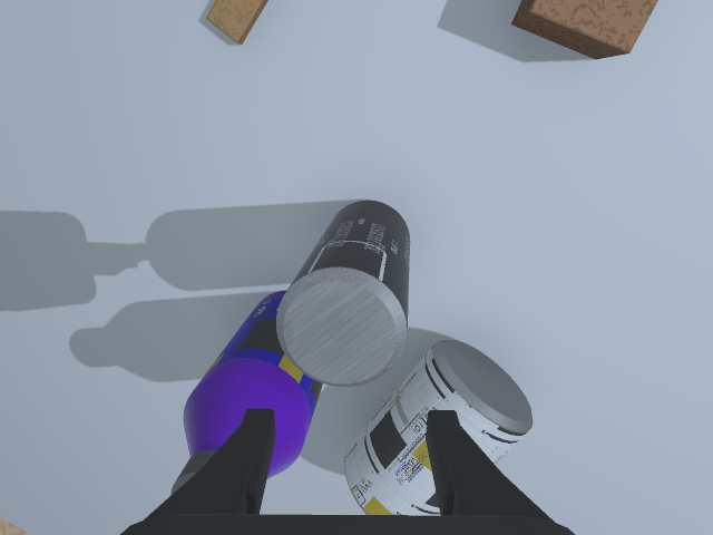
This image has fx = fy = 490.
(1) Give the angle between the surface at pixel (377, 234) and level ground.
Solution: 90°.
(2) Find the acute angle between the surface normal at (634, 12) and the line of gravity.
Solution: 0°.
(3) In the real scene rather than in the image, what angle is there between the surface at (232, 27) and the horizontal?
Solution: 0°.
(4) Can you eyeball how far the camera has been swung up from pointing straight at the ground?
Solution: 21°.
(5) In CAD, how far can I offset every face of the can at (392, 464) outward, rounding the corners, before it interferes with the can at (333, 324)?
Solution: 4.6 cm.
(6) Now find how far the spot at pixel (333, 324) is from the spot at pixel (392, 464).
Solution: 14.3 cm.
